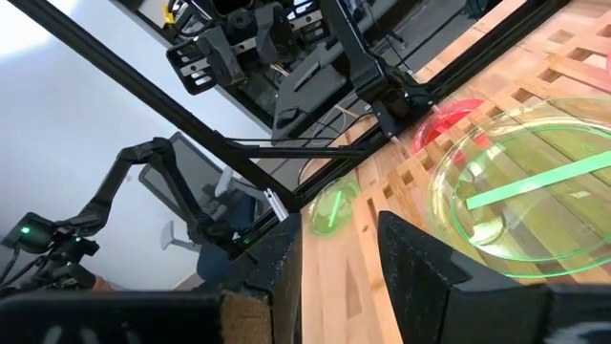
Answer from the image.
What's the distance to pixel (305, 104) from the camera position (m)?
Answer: 1.143
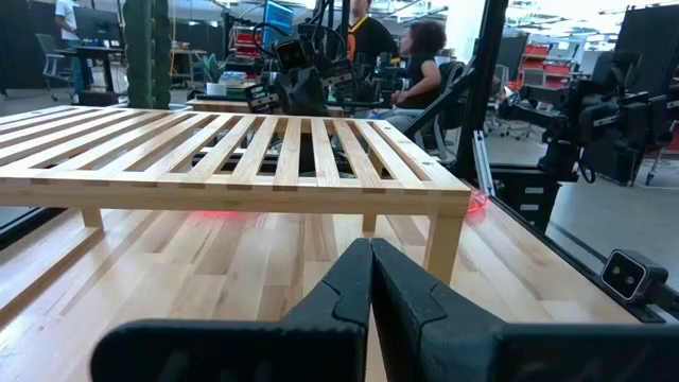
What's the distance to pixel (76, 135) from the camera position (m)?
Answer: 0.294
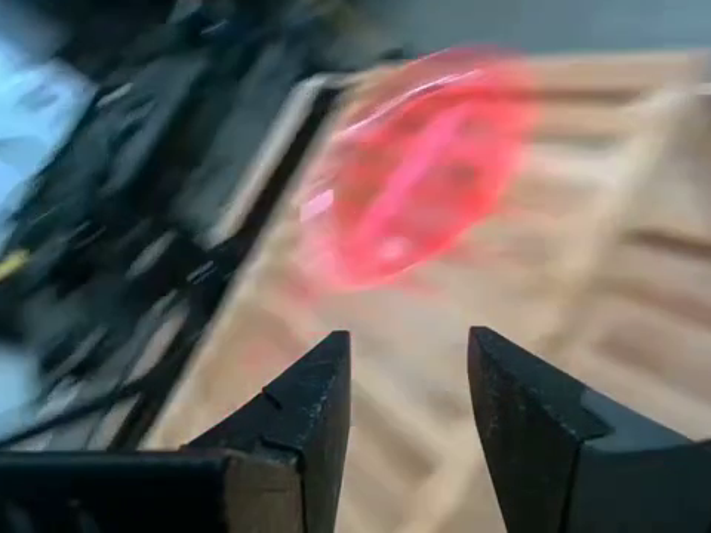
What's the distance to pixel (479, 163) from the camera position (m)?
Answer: 0.259
